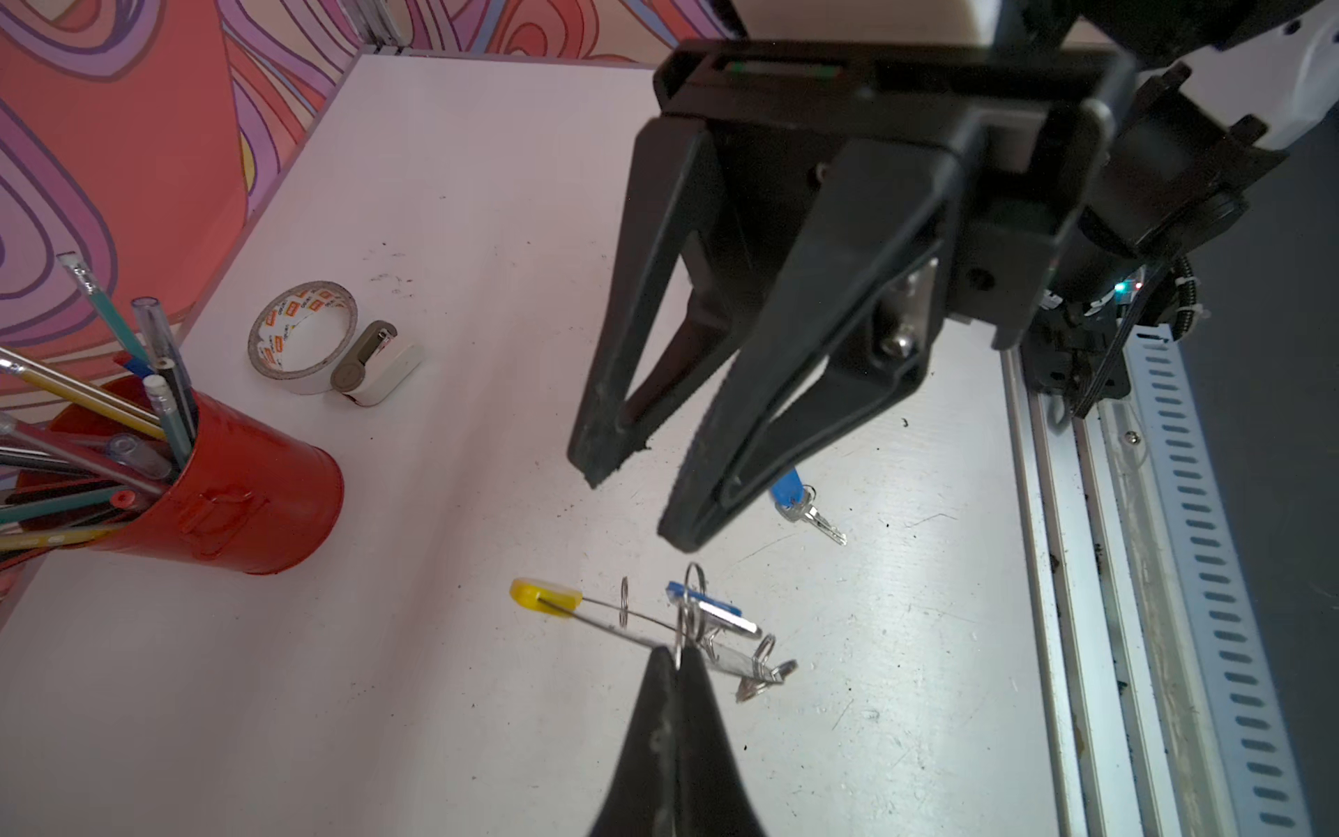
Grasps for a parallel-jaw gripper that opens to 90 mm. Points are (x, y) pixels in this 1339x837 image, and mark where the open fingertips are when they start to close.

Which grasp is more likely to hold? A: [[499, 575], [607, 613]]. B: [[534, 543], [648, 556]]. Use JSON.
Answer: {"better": "A", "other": "misses"}

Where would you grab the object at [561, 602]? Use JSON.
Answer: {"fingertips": [[543, 632], [557, 573]]}

